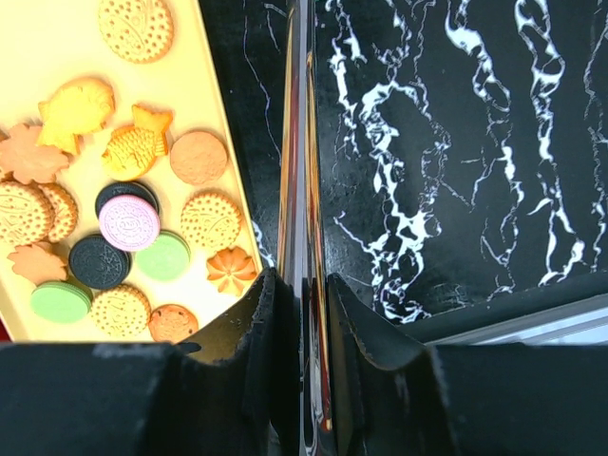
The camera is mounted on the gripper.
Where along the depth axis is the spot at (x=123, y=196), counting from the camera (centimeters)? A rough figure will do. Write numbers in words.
twenty-eight centimetres
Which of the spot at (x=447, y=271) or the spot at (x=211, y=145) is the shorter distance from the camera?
the spot at (x=211, y=145)
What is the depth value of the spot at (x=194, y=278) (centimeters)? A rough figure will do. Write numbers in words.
thirty-two centimetres
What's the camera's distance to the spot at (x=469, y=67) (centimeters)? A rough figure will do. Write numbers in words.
twenty-nine centimetres
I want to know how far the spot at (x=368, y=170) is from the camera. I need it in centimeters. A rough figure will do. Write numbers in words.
thirty-one centimetres
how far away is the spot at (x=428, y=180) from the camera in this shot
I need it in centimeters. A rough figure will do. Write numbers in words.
thirty-one centimetres
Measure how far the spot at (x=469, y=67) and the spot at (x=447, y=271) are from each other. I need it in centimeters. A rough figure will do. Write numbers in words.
seventeen centimetres
